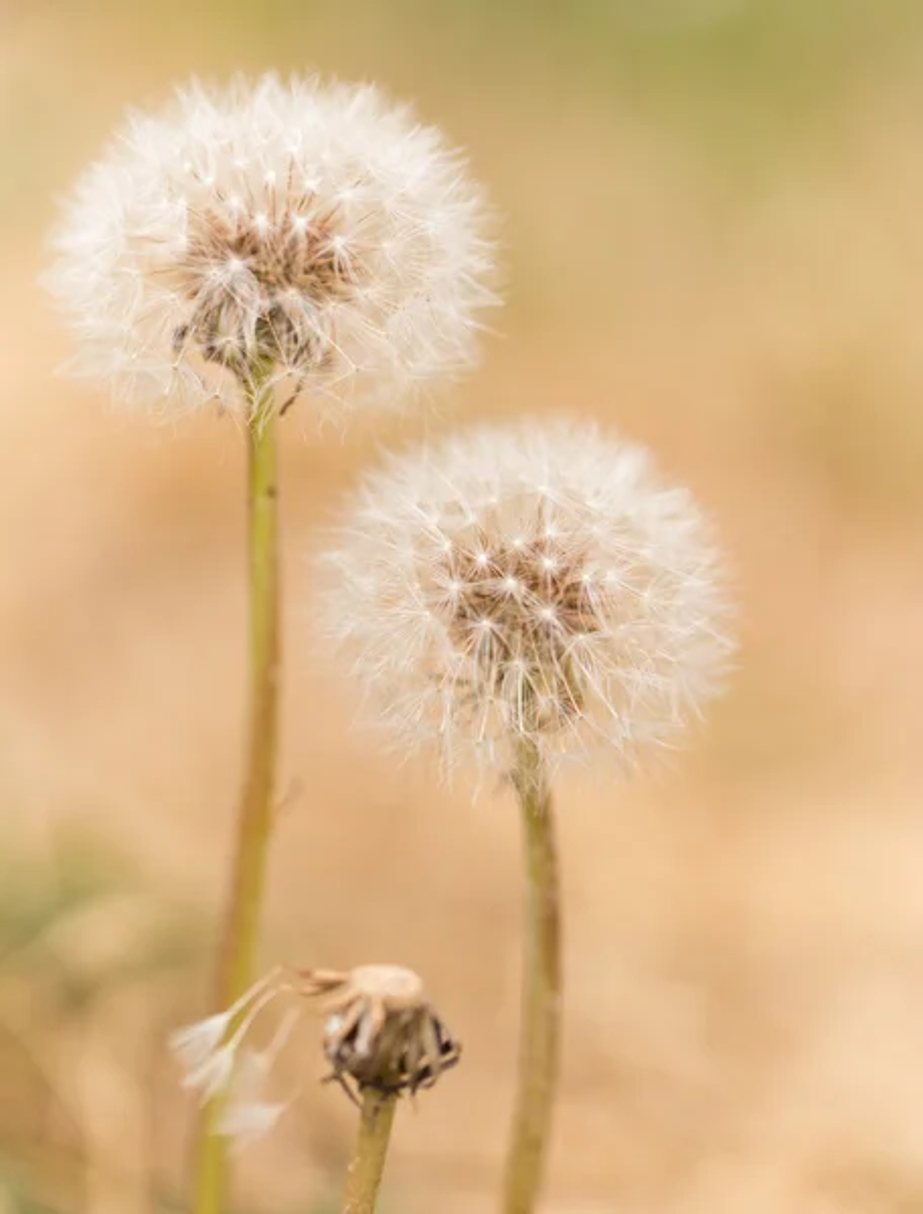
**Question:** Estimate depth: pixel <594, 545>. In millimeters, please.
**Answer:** 276

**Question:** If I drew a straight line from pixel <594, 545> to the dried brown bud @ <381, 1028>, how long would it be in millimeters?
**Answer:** 59

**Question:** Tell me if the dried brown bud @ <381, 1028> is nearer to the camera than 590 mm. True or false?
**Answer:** true

